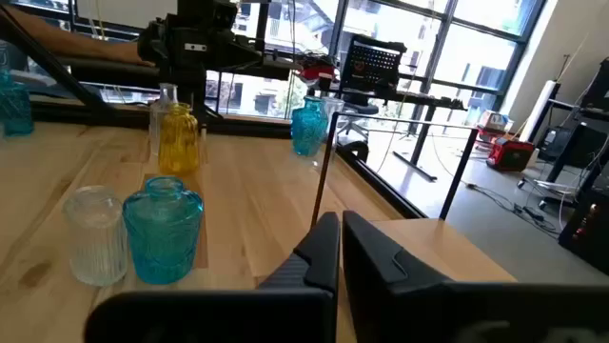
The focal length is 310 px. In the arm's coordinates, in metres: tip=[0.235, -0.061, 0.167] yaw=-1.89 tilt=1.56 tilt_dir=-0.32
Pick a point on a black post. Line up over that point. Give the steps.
Black post: pixel (453, 189)
Where the gripper would land: below the picture
Gap right in the picture ≈ 0.205 m
Gap up in the picture ≈ 0.294 m
Picture right, in the arm's axes = (cos(yaw), sin(yaw)) = (cos(-1.89), sin(-1.89)) = (-0.314, -0.949)
Picture up, in the arm's axes = (-sin(yaw), cos(yaw)) = (0.949, -0.314)
Move = gap right · picture right + gap up · picture up = 0.205 · (-0.314, -0.949) + 0.294 · (0.949, -0.314) = (0.215, -0.287) m
New position = tip + move = (0.235, -0.061) + (0.215, -0.287) = (0.450, -0.348) m
Distance to move = √(0.215² + (-0.287)²) = 0.359 m
Lined up before moving (within 0.02 m)? 0.359 ≥ 0.02, so no
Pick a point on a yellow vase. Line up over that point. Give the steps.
Yellow vase: pixel (178, 147)
Where the gripper would land: below the picture
Gap right in the picture ≈ -0.203 m
Gap up in the picture ≈ 0.379 m
Picture right, in the arm's axes = (cos(yaw), sin(yaw)) = (cos(-1.89), sin(-1.89)) = (-0.314, -0.949)
Picture up, in the arm's axes = (-sin(yaw), cos(yaw)) = (0.949, -0.314)
Move = gap right · picture right + gap up · picture up = -0.203 · (-0.314, -0.949) + 0.379 · (0.949, -0.314) = (0.423, 0.074) m
New position = tip + move = (0.235, -0.061) + (0.423, 0.074) = (0.658, 0.013) m
Distance to move = √(0.423² + 0.074²) = 0.429 m
Lined up before moving (within 0.02 m)? 0.429 ≥ 0.02, so no
